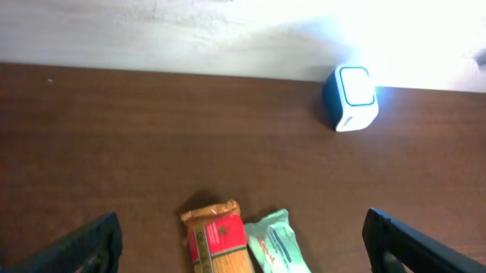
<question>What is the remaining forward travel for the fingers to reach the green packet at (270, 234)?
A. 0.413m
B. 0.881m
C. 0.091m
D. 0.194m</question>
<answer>D</answer>
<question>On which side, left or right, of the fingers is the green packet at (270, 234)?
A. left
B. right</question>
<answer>B</answer>
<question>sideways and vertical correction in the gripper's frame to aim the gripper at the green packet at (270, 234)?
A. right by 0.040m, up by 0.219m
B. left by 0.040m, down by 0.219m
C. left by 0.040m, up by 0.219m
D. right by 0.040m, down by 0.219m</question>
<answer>D</answer>
